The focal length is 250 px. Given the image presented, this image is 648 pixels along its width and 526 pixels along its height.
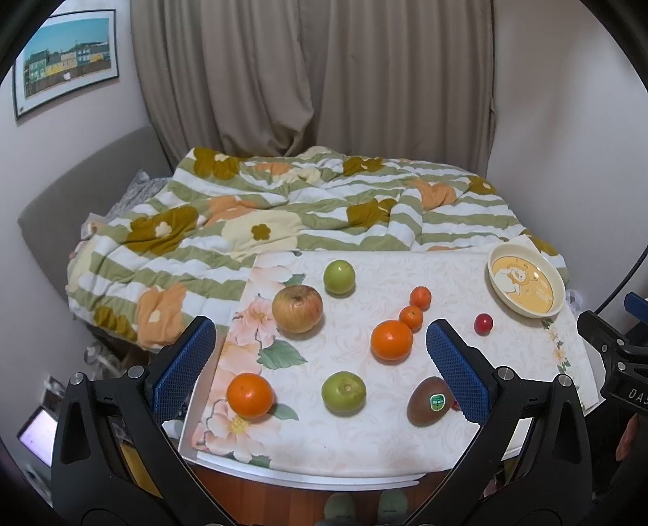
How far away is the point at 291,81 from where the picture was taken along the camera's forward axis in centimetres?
109.9

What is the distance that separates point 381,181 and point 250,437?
1.094 metres

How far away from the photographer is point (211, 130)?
1300 mm

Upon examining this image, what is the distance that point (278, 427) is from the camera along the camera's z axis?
24.6cm

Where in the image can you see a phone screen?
(39, 435)

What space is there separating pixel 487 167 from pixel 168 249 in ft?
5.743

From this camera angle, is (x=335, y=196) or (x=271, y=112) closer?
(x=335, y=196)

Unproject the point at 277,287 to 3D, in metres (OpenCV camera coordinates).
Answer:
(-0.080, 0.069, 0.430)

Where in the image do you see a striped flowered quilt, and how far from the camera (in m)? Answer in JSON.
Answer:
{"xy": [284, 211], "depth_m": 0.877}

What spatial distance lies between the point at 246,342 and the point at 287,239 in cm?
51.5

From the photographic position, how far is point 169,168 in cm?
140.3

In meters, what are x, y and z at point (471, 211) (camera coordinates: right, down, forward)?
(0.621, -0.151, 0.901)

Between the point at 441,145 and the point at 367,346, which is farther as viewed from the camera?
the point at 441,145

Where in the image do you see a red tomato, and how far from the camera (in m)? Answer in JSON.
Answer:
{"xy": [483, 324], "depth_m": 0.315}

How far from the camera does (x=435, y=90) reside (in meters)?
1.128

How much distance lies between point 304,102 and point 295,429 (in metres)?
1.360

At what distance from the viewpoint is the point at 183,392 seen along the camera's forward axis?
0.072m

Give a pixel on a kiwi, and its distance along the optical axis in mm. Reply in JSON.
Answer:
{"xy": [430, 401], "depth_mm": 223}

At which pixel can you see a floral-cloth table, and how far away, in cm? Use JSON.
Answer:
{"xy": [365, 441], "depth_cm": 22.7}

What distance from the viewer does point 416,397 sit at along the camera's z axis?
23.7cm

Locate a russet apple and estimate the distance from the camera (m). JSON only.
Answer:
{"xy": [297, 308], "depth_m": 0.321}

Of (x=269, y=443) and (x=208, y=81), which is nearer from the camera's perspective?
(x=269, y=443)

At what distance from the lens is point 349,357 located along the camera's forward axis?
32.2cm
